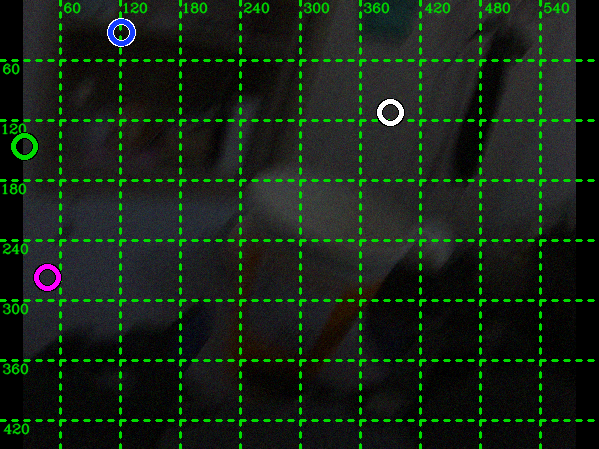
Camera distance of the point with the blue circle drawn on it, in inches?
25.3 inches.

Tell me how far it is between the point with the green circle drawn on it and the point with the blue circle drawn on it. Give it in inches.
16.9 inches.

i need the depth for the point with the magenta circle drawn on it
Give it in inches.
8.3 inches.

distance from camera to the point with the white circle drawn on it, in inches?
29.8 inches.

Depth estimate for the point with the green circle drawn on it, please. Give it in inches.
27.1 inches.

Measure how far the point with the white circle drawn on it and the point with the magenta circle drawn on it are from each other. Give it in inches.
30.0 inches.

